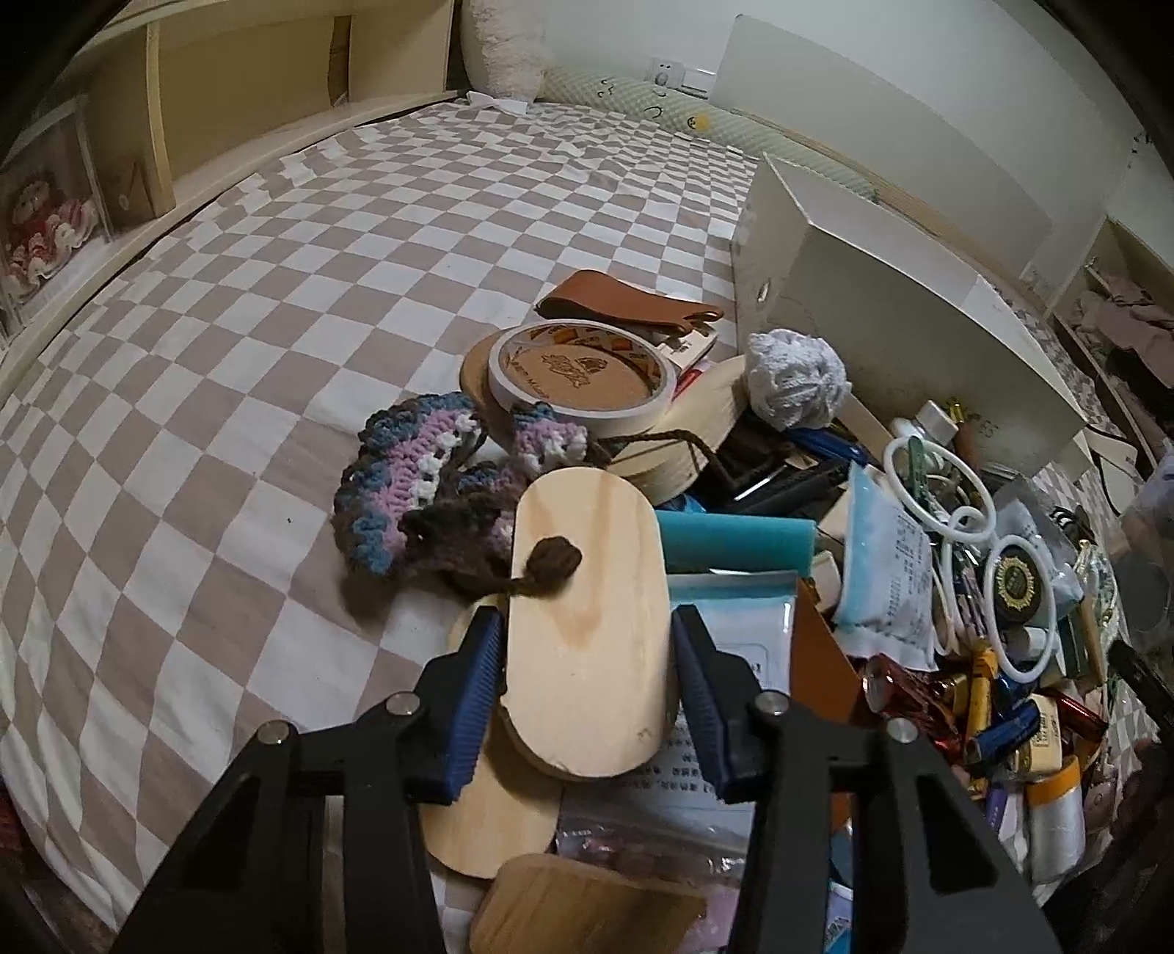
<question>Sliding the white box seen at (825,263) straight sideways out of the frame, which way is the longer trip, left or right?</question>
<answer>Left.</answer>
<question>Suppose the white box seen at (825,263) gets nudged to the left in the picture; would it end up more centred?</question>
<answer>Yes.</answer>
